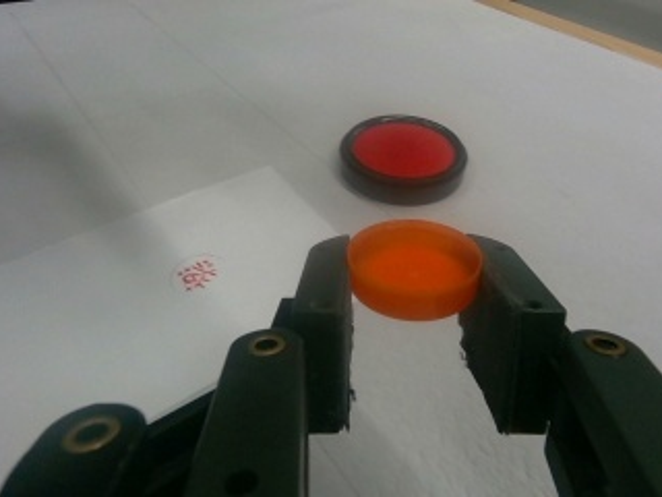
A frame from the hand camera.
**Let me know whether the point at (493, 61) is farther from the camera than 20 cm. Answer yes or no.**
Yes

